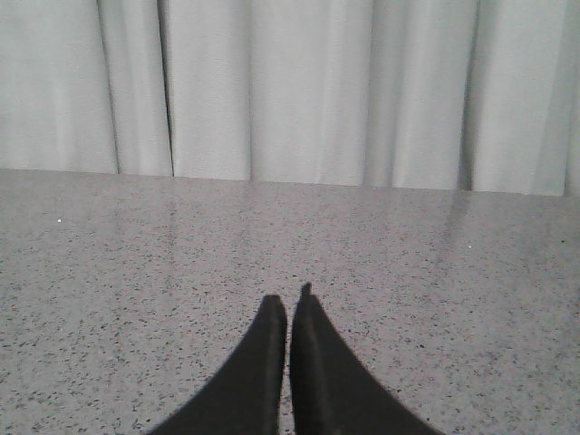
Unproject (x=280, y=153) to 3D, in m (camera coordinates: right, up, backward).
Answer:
(-0.014, 0.066, -0.637)

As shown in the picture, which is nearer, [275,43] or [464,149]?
[275,43]

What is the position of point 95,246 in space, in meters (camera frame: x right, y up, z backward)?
(-0.175, -0.042, -0.405)

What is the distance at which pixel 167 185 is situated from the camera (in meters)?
0.58

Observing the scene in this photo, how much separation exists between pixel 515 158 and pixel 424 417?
48.7 cm

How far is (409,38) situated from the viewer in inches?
22.73

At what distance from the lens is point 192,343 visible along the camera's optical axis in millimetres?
278

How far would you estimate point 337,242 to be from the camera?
1.430 ft

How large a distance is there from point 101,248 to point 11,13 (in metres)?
0.37

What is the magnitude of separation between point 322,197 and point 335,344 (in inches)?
18.92

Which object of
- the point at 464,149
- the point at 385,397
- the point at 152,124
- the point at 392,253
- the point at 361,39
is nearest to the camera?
the point at 385,397

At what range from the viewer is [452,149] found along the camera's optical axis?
625 millimetres

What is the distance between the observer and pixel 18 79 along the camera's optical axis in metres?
0.59

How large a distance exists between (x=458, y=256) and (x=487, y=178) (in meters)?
0.26

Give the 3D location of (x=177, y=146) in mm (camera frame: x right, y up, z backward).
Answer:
(-154, 72, -606)

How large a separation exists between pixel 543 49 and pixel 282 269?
45.0cm

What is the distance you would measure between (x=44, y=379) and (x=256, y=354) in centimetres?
21.7

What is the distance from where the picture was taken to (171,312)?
1.015ft

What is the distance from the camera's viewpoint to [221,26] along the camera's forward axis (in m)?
0.56

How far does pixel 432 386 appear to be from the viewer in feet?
0.83

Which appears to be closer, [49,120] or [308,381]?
[308,381]

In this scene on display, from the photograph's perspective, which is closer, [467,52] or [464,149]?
[467,52]

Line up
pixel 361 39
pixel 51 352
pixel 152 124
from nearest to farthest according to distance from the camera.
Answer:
pixel 51 352, pixel 361 39, pixel 152 124
